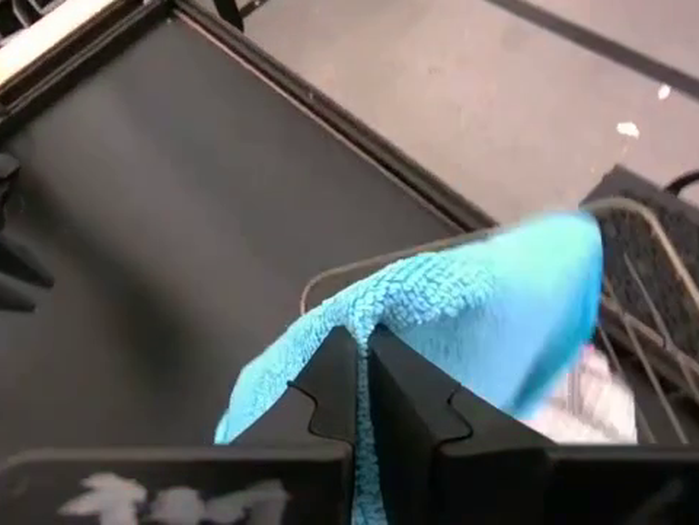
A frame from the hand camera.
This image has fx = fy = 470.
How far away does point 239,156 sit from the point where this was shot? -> Somewhere near 21.0 inches.
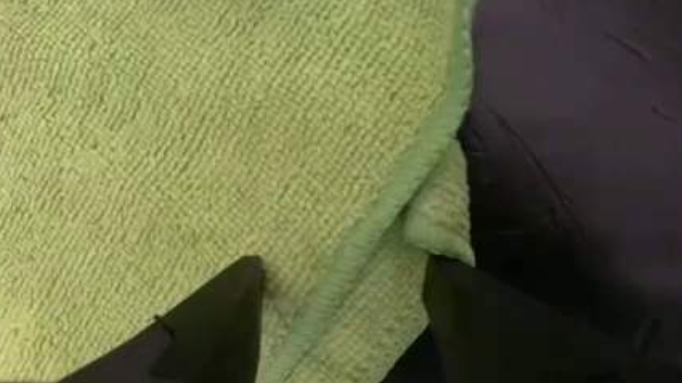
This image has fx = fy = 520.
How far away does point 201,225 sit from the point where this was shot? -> Somewhere near 4.6 inches.
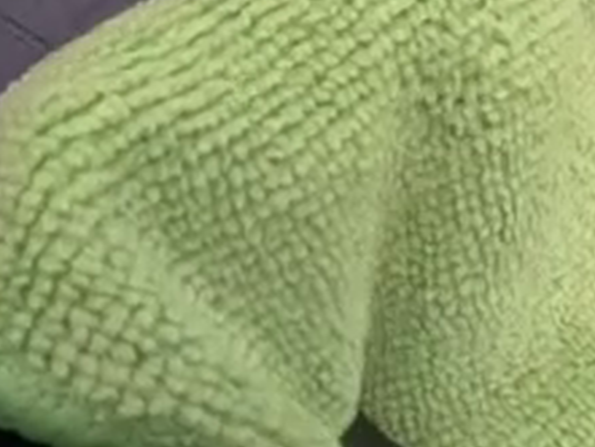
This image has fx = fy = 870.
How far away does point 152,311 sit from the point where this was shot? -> Somewhere near 3.3 inches.
